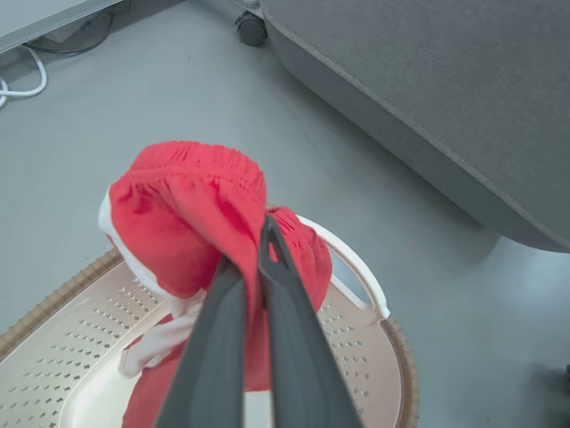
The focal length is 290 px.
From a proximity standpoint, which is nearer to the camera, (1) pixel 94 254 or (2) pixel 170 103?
(1) pixel 94 254

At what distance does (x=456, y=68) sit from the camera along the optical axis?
292 mm

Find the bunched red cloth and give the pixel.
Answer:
[181,202]

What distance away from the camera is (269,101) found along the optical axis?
0.497 metres

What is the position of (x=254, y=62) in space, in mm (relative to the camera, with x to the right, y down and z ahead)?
(-57, -282, 529)

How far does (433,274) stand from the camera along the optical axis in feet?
1.392

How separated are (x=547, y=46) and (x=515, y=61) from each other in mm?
24

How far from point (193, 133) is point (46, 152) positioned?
0.207 meters

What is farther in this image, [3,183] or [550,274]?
[550,274]

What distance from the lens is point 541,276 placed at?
46.1 centimetres

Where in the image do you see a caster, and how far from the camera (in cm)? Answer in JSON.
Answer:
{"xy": [252, 28], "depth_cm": 51.5}

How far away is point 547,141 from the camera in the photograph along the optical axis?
0.926ft

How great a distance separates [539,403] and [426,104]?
1.322 ft

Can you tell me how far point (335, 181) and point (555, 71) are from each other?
0.268 metres

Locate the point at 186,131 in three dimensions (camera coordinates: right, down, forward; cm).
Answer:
(-15.3, -12.7, 43.7)

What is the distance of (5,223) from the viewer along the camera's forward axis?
328mm

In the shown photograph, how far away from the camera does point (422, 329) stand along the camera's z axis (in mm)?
389

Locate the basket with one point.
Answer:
[19, 327]

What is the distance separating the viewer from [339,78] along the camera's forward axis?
15.42 inches

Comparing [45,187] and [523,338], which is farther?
[523,338]
